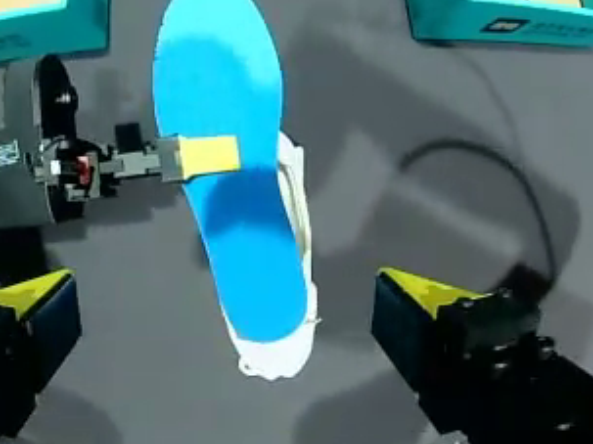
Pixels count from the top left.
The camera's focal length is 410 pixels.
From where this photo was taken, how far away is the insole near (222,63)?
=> About 258 mm
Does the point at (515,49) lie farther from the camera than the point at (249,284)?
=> Yep
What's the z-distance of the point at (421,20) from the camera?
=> About 455 mm
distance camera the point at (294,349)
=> About 454 mm
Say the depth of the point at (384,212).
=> About 514 mm
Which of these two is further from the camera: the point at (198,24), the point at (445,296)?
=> The point at (198,24)
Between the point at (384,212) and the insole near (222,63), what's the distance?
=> About 316 mm
